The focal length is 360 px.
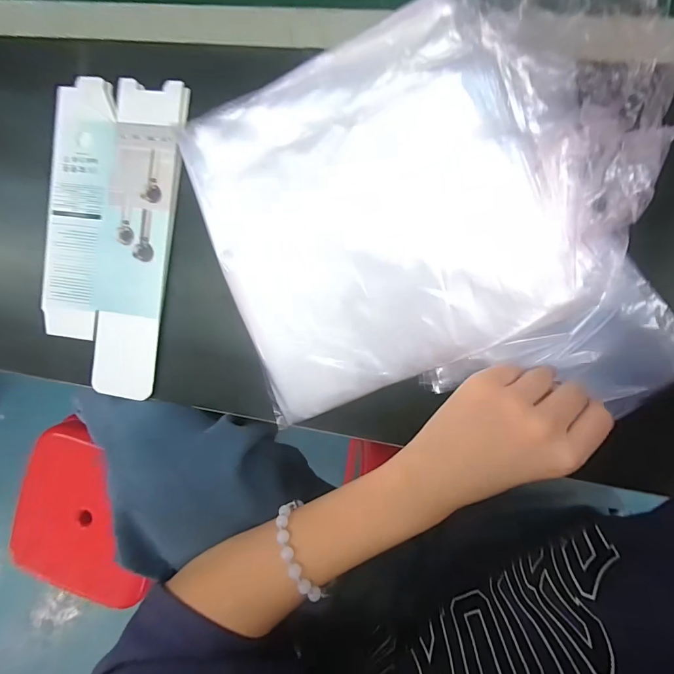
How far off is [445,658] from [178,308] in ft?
1.156

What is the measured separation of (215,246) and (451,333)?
19.9cm

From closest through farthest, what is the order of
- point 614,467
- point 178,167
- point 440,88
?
point 440,88 → point 614,467 → point 178,167

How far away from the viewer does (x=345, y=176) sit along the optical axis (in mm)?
267

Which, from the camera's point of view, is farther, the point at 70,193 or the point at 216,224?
the point at 70,193

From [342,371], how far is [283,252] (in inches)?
4.09

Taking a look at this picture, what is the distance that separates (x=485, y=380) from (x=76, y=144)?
0.387 m

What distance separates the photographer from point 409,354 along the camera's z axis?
0.929ft

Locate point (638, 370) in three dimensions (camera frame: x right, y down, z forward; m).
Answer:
(0.224, 0.025, 0.271)

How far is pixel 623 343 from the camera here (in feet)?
0.896

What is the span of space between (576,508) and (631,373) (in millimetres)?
219

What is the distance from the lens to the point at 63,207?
32.2cm

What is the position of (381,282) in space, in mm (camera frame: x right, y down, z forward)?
(33, -41, 275)

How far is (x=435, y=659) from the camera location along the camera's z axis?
26.9cm

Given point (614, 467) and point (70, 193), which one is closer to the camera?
point (614, 467)

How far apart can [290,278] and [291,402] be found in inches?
3.97

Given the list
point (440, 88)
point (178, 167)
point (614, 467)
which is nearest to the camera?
point (440, 88)

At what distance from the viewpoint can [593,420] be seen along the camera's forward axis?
210 mm

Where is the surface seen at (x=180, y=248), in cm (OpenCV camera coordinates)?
(-13.9, -7.9, 32.4)

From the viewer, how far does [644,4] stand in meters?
0.253

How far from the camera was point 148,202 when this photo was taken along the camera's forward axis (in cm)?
31.4

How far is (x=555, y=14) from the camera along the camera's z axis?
0.264 meters
